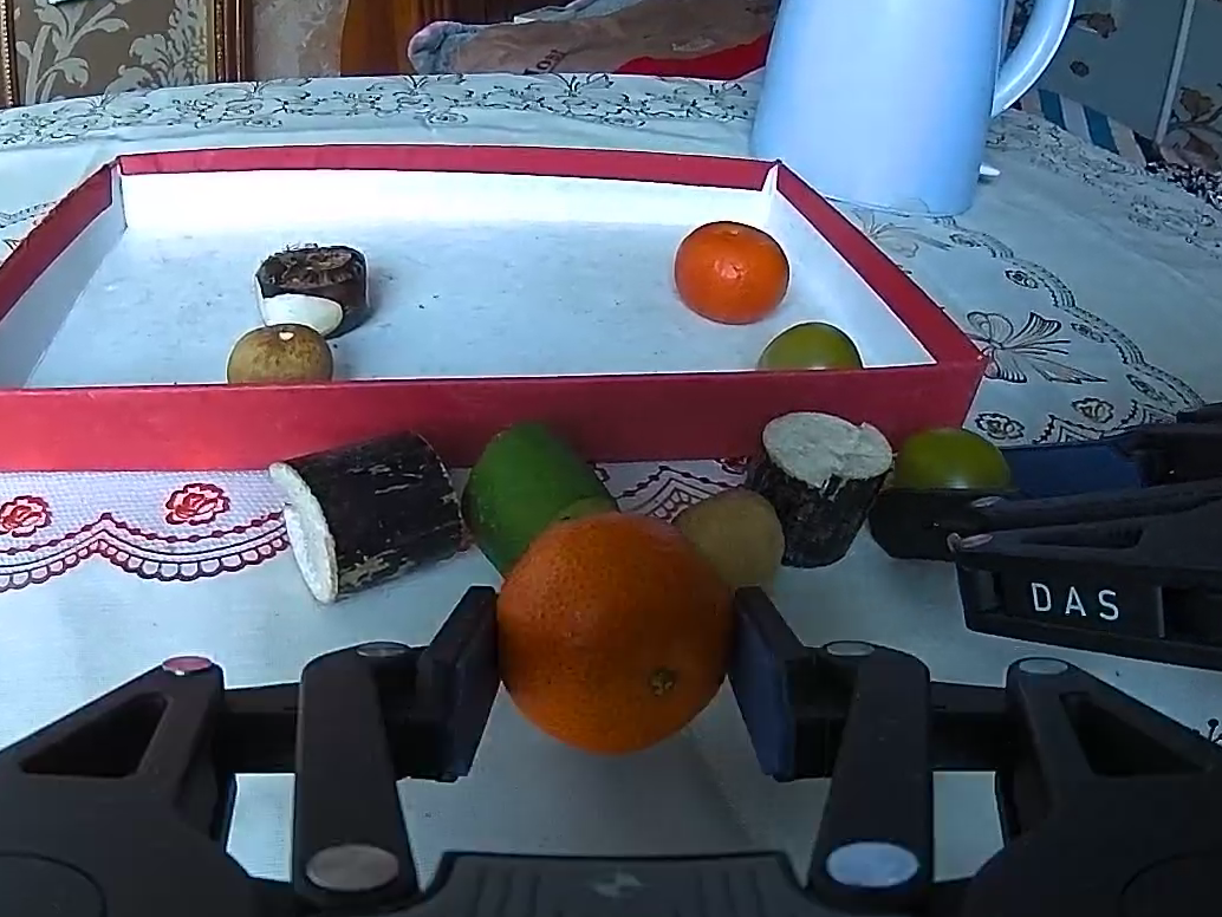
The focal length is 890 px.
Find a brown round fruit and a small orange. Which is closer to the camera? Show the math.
Brown round fruit: pixel (279, 352), depth ≈ 23.7 cm
Small orange: pixel (732, 272), depth ≈ 32.1 cm
Compare the depths: 23.7 < 32.1
Closer to the camera: brown round fruit
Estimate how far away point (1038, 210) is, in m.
0.537
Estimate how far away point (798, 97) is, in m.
0.498
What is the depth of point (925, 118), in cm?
47.7
